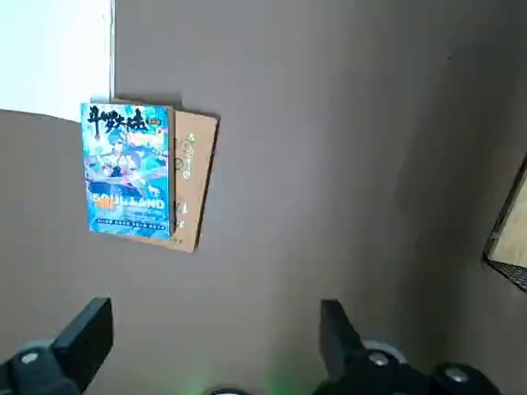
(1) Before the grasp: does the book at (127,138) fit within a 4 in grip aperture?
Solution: No.
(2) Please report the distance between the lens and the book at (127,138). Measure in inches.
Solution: 21.4
